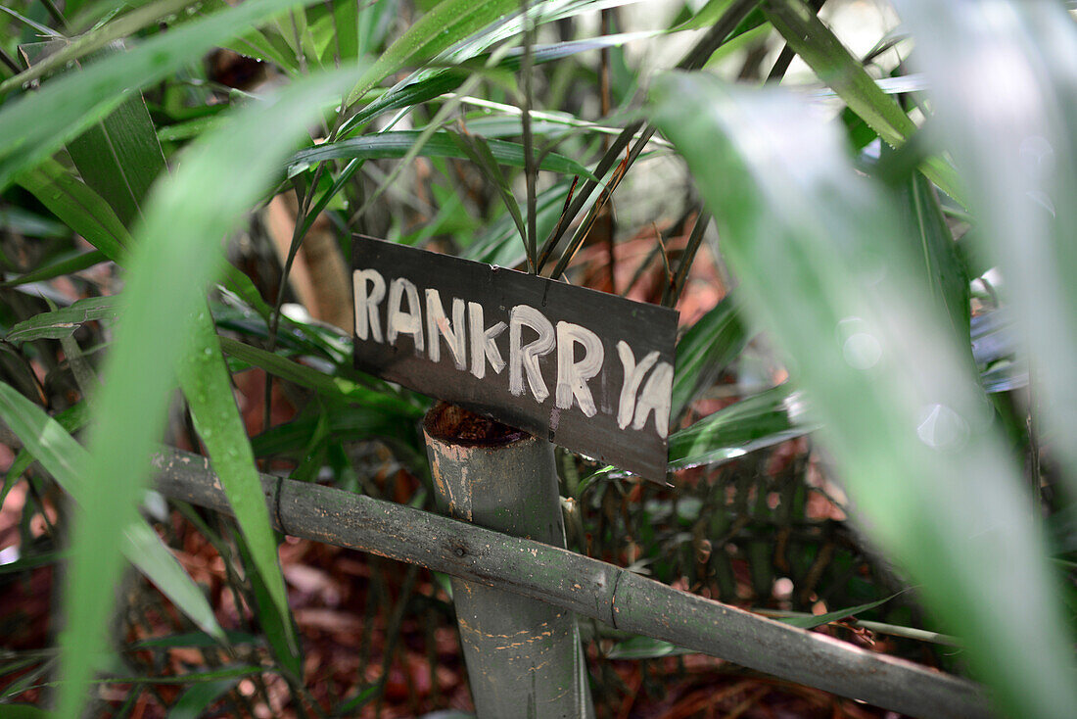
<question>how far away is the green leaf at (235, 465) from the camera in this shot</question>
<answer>0.548 m</answer>
